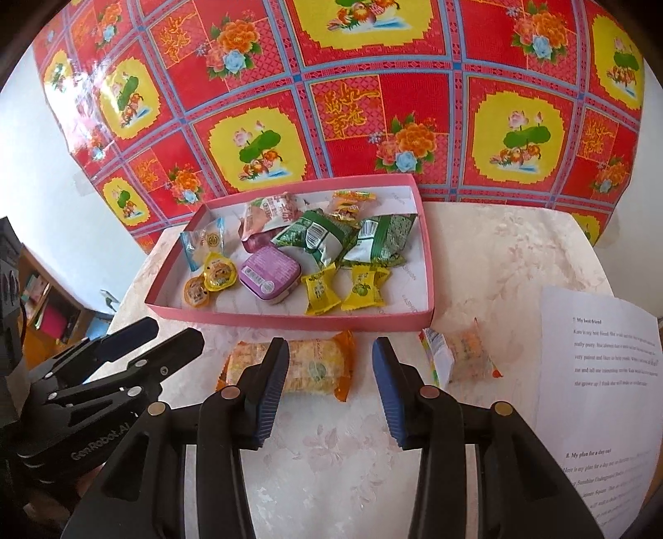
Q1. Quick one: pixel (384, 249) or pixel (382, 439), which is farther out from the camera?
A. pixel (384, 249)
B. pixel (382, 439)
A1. A

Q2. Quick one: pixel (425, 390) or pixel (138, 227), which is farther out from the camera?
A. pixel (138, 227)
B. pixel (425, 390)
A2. A

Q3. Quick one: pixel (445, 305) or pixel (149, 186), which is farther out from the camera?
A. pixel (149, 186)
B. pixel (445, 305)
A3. A

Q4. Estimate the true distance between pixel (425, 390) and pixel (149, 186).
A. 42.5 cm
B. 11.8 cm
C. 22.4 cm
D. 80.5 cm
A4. A

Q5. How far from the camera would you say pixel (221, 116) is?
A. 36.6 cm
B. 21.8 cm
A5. B

